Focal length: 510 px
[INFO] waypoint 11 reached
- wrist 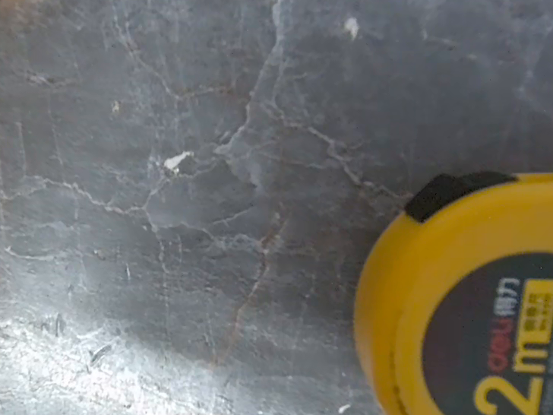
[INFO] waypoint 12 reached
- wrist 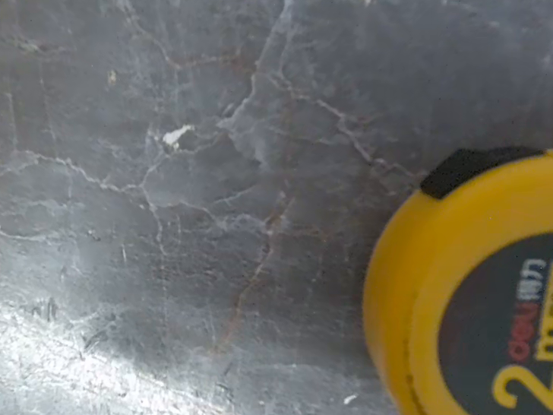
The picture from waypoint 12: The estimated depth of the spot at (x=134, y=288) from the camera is 12 cm.
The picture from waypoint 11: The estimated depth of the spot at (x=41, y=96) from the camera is 13 cm.
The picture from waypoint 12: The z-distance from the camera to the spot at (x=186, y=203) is 12 cm.
